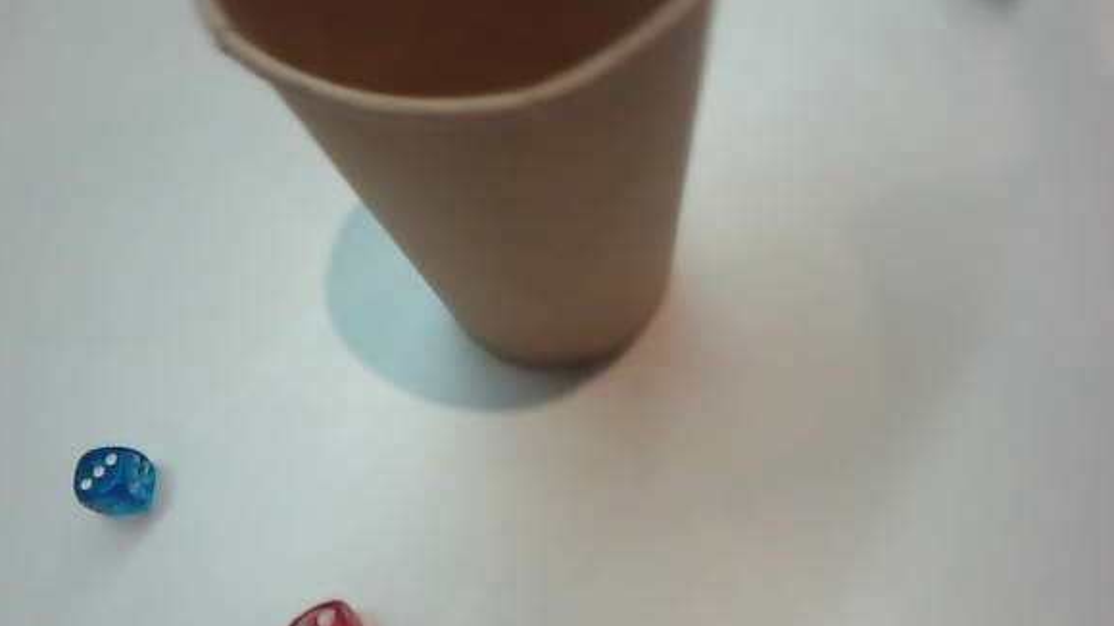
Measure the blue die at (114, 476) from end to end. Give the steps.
Physical size ~ 1.4 cm
Endpoints: (114, 448), (114, 513)
Size in the image = 513 - 448 = 65 px
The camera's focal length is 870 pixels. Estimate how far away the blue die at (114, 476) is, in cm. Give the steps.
Depth = focal length * physical size / size in the image = 870 * 1.4 / 65 = 18.7 cm
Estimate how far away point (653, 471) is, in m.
0.18
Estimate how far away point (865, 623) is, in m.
0.16
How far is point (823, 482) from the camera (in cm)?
17.1
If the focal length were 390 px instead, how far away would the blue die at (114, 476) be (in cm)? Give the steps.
Depth = focal length * physical size / size in the image = 390 * 1.4 / 65 = 8.4 cm
